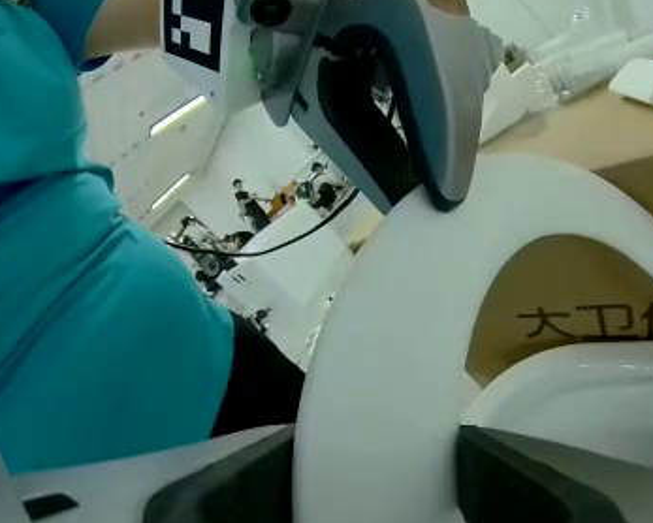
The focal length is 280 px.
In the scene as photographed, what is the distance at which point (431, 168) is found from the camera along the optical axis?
101 mm

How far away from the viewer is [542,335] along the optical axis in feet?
1.155

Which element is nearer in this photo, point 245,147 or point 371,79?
point 371,79

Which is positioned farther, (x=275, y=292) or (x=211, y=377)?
(x=275, y=292)

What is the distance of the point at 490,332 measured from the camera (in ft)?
1.394

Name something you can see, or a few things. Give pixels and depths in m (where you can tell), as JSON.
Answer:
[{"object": "bowl", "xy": [635, 411]}, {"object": "toilet seat", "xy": [375, 375], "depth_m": 0.084}]

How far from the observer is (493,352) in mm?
462

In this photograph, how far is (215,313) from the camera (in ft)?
1.358

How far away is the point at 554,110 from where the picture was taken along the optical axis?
0.329 meters

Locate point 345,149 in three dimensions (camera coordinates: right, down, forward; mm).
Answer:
(9, -59, 145)

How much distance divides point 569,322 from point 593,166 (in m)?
0.242

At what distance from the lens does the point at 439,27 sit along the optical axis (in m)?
0.078

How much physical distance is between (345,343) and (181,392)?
1.019ft

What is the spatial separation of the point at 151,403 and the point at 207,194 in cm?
596.2

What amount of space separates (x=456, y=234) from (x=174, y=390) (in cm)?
34.2

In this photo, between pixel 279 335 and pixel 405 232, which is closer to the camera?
pixel 405 232

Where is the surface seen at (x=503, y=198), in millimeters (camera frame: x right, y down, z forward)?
(73, -28, 103)

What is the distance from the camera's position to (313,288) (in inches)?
96.34
